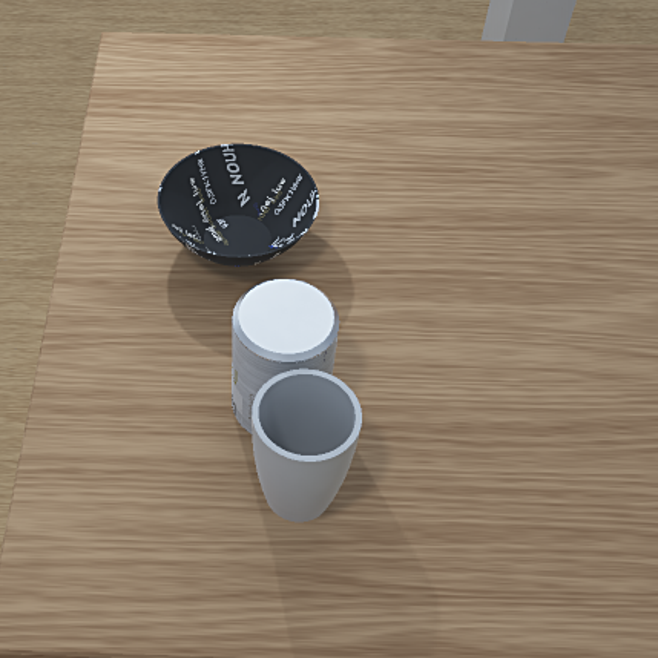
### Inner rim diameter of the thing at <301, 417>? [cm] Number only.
6

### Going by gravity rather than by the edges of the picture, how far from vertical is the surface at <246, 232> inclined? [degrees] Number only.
90

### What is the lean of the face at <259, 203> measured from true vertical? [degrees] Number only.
42

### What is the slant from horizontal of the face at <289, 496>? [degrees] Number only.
83

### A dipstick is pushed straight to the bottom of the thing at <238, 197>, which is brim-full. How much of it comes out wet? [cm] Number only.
5

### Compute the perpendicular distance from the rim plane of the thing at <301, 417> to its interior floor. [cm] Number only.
10

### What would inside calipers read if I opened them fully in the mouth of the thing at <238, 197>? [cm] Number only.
13

